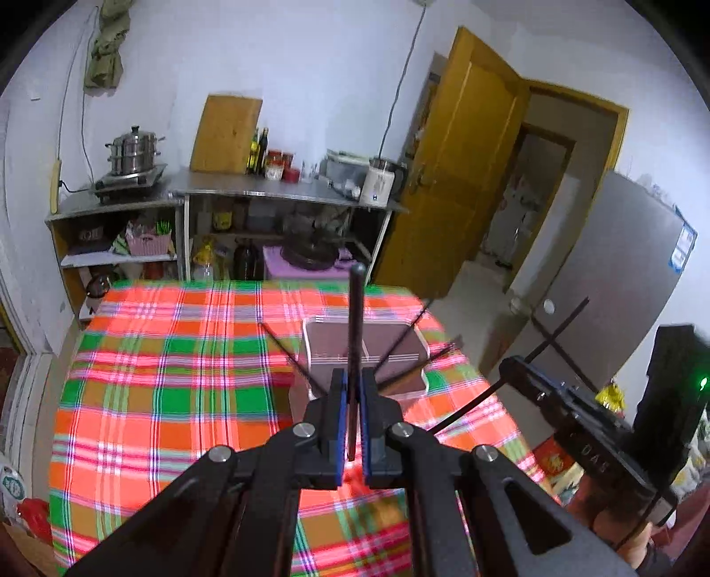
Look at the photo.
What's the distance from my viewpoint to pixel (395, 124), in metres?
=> About 1.45 m.
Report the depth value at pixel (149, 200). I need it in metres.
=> About 0.81 m.
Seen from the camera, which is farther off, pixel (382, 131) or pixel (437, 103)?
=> Pixel (382, 131).
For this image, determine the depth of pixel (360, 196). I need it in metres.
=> About 1.31 m.
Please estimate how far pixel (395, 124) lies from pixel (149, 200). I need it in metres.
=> About 1.46 m.
